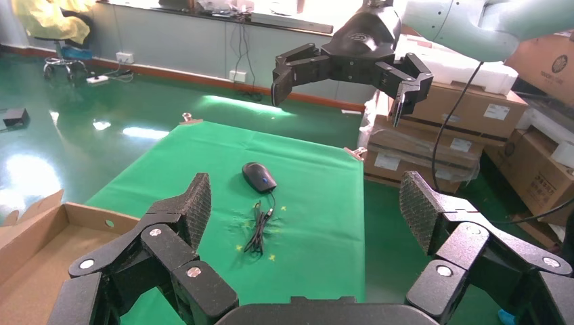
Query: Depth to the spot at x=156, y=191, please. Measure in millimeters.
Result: Approx. 567 millimeters.
